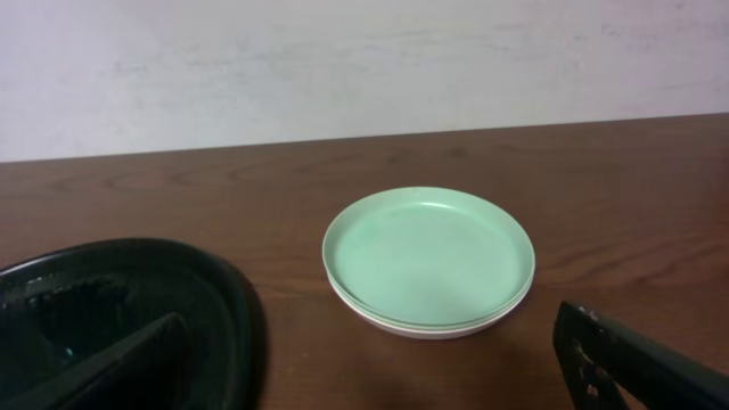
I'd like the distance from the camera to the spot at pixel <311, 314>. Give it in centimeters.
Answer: 31.2 centimeters
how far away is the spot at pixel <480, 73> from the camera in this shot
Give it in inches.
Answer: 21.3 inches
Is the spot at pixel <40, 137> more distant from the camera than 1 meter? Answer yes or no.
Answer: no
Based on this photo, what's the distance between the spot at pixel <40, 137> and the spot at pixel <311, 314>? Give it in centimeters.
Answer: 64.0 centimeters
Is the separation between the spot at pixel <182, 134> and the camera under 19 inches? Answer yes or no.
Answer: no
